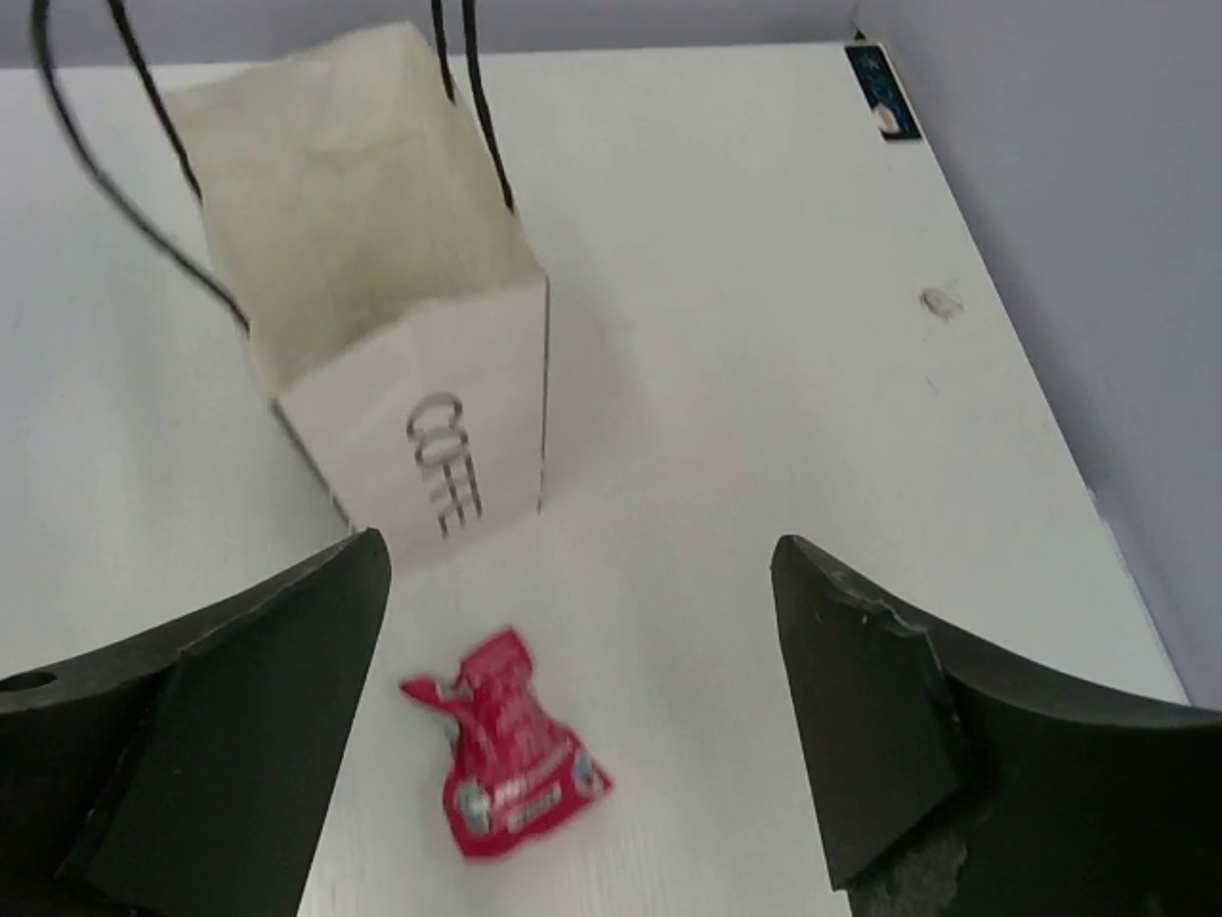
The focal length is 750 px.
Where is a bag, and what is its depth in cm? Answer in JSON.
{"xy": [379, 268], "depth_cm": 38.9}
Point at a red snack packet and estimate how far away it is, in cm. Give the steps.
Pixel: (524, 774)
Endpoints: (460, 665), (545, 834)
Span in pixels = sqrt((545 - 460)^2 + (834 - 665)^2) = 189 px
Physical span: about 9.2 cm
Depth = focal length * physical span / span in pixels = 750 * 9.2 / 189 = 36.5 cm
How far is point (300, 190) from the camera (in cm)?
32.1
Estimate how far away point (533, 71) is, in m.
0.580
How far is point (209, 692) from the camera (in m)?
0.084
